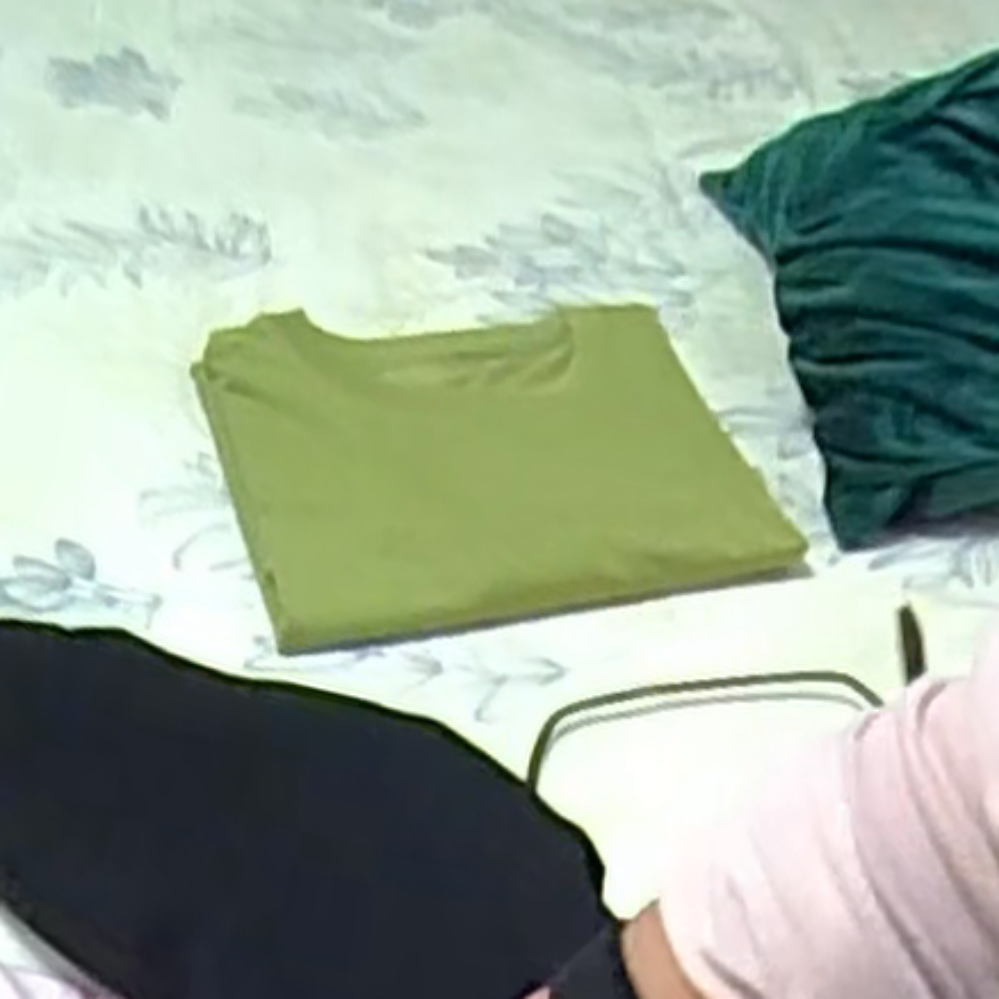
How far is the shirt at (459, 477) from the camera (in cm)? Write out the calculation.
Opposite edges: (231, 501), (719, 420)
Actual size: about 26.2 cm
Size in pixels = sqrt((719 - 231)^2 + (501 - 420)^2) = 495 px
Focal length: about 1770 px
Depth = focal length * actual size / size in pixels = 1770 * 26.2 / 495 = 93.7 cm
